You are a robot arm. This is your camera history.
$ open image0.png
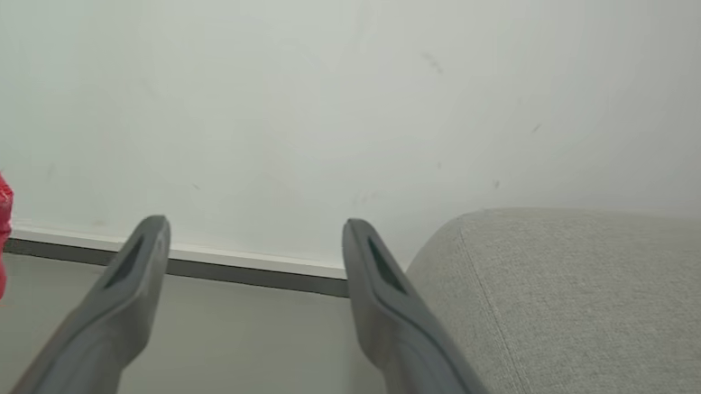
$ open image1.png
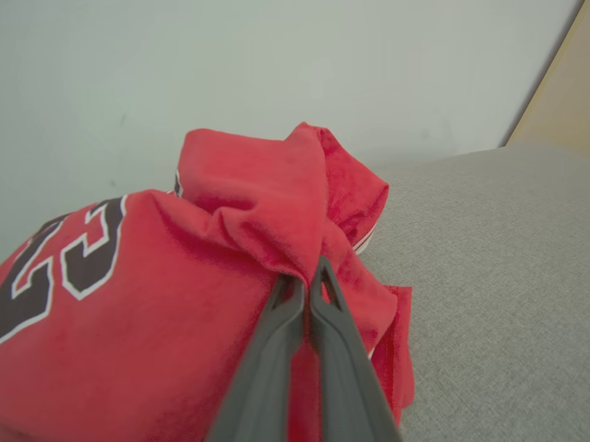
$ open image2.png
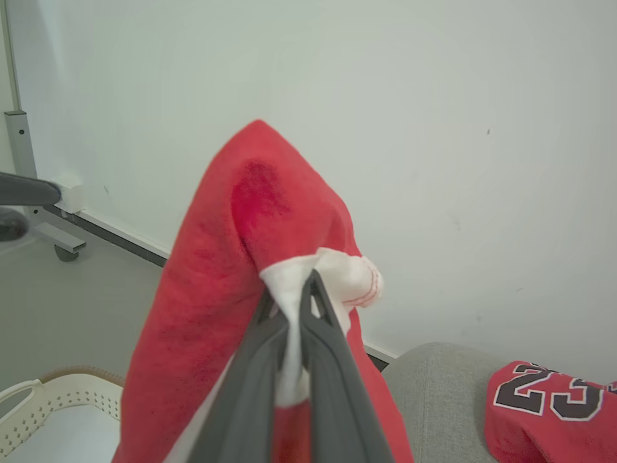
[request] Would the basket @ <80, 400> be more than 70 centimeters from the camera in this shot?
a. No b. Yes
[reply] a
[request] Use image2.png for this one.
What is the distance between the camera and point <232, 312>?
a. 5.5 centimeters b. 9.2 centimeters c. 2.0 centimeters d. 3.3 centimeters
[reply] b
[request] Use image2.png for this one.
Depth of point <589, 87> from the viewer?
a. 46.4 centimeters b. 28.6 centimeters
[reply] a
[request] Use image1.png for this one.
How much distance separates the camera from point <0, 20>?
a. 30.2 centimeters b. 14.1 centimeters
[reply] a
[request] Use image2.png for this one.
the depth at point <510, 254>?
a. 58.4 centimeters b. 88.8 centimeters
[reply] a
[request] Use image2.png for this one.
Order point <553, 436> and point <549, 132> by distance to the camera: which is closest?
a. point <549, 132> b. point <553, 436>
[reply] b
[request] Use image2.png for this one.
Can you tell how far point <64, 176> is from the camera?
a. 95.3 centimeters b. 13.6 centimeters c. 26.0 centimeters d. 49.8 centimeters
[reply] a
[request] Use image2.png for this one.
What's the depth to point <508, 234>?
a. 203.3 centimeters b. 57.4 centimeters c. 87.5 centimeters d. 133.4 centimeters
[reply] b
